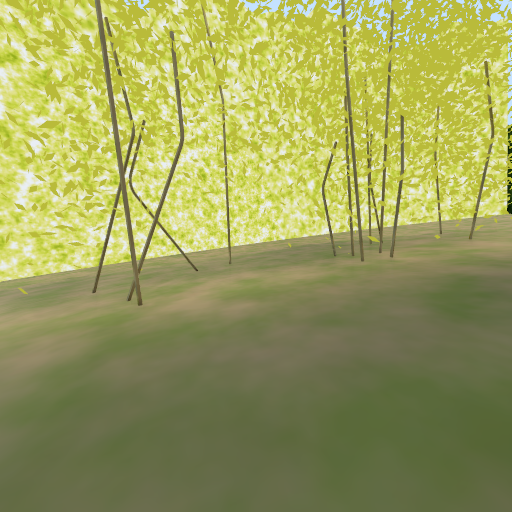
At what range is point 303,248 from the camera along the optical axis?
10.413 ft

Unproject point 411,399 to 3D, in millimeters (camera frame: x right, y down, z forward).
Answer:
(271, 250, 430)

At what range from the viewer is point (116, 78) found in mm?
1408

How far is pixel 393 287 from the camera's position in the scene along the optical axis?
1.090 meters

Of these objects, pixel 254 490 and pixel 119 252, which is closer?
pixel 254 490

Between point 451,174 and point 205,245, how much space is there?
234.10 inches

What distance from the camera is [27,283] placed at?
2.629 m

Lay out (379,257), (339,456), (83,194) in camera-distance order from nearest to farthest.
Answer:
1. (339,456)
2. (379,257)
3. (83,194)

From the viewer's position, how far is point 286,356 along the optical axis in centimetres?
61.4

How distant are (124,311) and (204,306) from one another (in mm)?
397

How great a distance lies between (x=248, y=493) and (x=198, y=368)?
12.80 inches

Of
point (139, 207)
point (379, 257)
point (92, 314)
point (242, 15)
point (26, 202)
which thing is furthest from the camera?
point (242, 15)

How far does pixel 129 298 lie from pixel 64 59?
155.34 inches

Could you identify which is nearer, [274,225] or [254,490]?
[254,490]

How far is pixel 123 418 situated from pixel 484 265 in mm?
1702

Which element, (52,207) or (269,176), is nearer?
(52,207)

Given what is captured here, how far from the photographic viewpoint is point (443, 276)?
46.43 inches

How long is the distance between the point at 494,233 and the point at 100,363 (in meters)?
3.559

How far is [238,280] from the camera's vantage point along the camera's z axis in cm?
160.2

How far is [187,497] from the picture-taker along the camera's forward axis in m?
0.309

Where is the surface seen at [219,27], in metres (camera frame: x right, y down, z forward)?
(-0.664, -4.155, 4.486)

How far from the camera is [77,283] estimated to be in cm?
223.7

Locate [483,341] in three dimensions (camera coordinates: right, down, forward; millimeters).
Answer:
(541, 203, 586)
